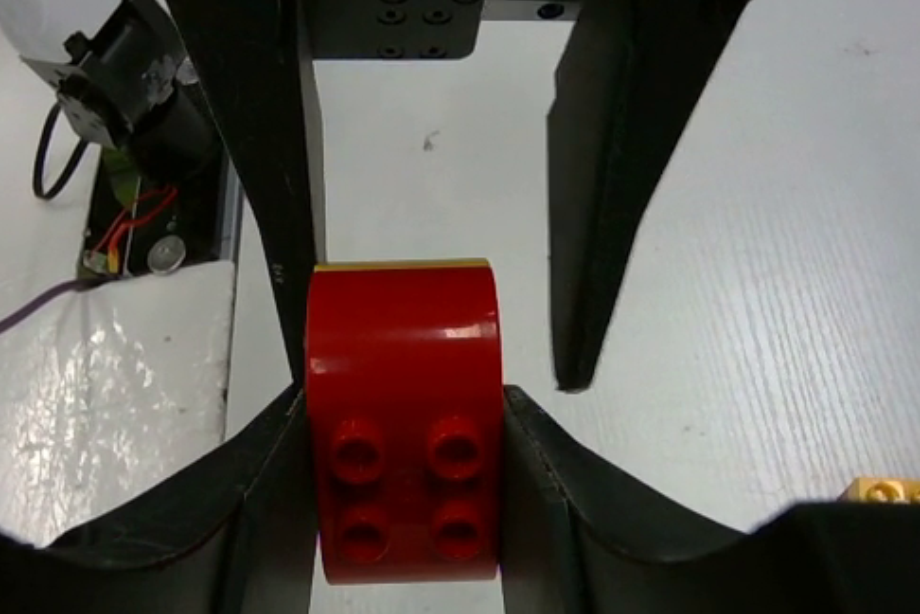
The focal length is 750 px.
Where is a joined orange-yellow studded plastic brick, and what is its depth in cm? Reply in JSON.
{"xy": [873, 486], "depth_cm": 30.5}
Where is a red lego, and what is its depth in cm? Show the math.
Position in the image: (402, 334)
Edge pixels: (400, 264), (410, 580)
Apparent size = sqrt((410 - 400)**2 + (580 - 264)**2) = 316 px
Actual size ~ 5.7 cm
Distance from the camera = focal length * actual size / apparent size = 750 * 5.7 / 316 = 13.5 cm
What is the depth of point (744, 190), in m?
0.426
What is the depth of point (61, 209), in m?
0.586
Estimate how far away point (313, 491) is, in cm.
13.2
